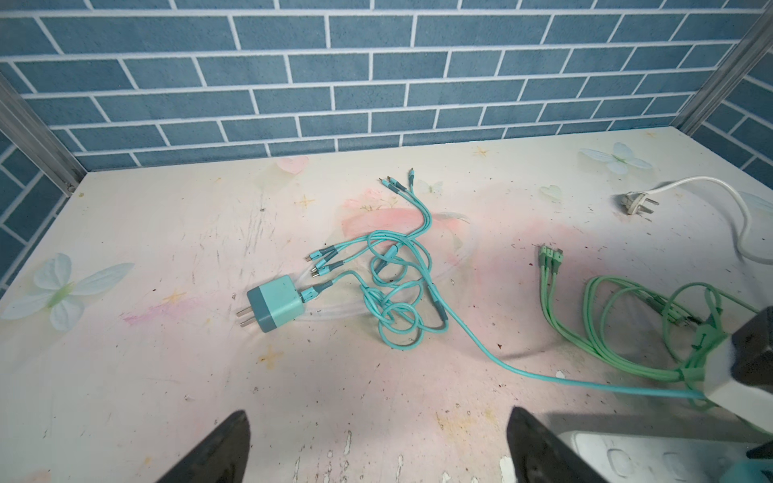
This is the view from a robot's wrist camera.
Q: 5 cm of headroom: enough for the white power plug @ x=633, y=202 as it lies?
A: yes
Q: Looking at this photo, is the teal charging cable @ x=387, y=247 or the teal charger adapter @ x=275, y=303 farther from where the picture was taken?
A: the teal charging cable
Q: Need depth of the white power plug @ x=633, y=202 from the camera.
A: approximately 40 cm
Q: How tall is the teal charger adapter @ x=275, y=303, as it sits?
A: approximately 3 cm
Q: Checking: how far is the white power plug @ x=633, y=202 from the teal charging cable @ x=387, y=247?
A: approximately 37 cm
